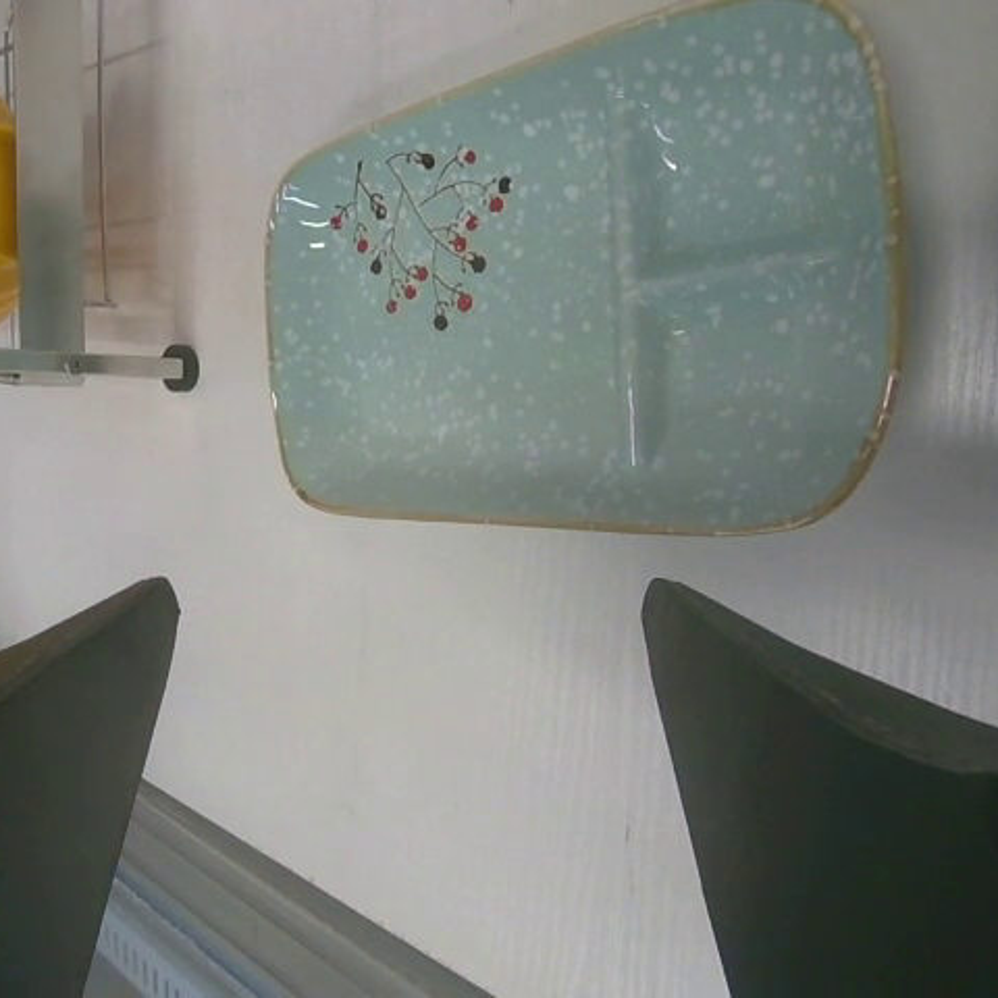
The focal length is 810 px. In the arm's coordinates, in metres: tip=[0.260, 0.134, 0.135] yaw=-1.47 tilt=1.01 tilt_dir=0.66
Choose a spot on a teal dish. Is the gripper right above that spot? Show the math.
Teal dish: at (574, 312)
Spot straight below the gripper: (675, 540)
Offset right in the image ≈ -0.030 m
Offset up in the image ≈ 0.068 m
Image right, in the arm's axes = (cos(yaw), sin(yaw)) = (cos(-1.47), sin(-1.47)) = (0.101, -0.995)
Image up, in the arm's axes = (-sin(yaw), cos(yaw)) = (0.995, 0.101)
Move = offset right × image right + offset up × image up = -0.030 × (0.101, -0.995) + 0.068 × (0.995, 0.101) = (0.065, 0.037) m
Goal = tip + move = (0.260, 0.134) + (0.065, 0.037) = (0.325, 0.171) m
Distance to move = √(0.065² + 0.037²) = 0.075 m
Lined up (within 0.02 m)? 0.075 ≥ 0.02, so no
